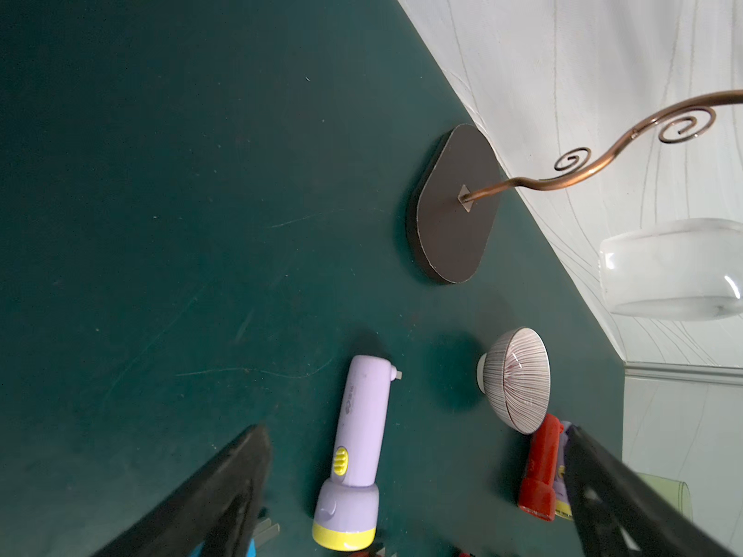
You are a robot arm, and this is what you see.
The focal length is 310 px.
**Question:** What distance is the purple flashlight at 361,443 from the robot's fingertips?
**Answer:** 0.161 meters

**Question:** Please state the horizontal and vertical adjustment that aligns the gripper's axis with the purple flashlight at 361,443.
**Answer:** 0.041 meters left and 0.127 meters down

